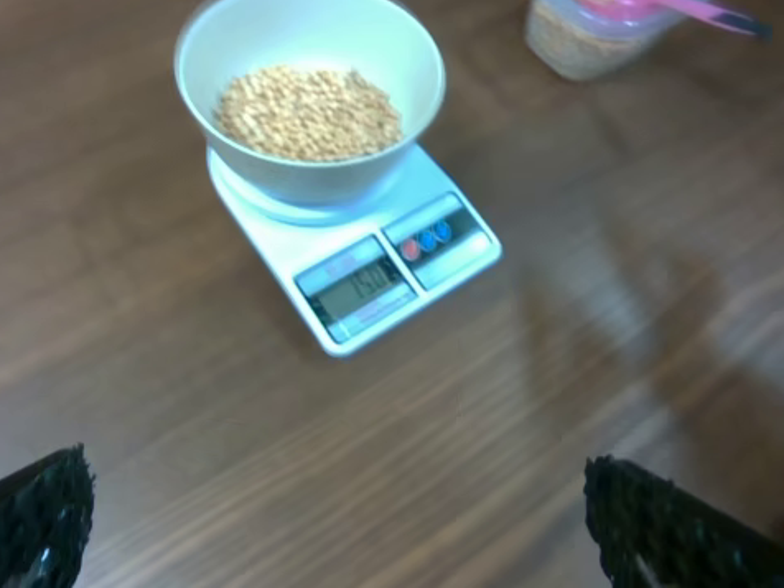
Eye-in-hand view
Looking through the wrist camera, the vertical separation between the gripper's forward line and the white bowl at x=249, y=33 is 2.8 inches up.
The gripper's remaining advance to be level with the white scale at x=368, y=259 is 10.7 inches.
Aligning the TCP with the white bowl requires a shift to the left.
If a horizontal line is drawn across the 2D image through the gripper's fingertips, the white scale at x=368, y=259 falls above it.
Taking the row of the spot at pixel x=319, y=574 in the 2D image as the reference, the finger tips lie above it.
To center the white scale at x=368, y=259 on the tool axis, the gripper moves 0.4 inches right and 2.7 inches down.
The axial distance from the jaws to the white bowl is 13.6 inches.
